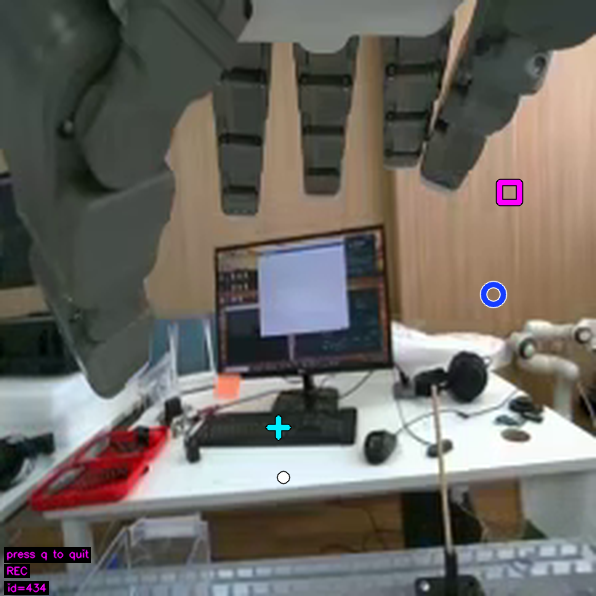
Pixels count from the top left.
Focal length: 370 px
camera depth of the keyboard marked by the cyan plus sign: 0.957 meters
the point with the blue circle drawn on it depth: 2.521 meters
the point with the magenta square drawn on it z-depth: 2.503 meters
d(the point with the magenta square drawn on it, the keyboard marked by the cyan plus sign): 2.297 meters
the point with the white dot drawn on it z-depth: 0.765 meters
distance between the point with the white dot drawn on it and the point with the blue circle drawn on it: 2.249 meters
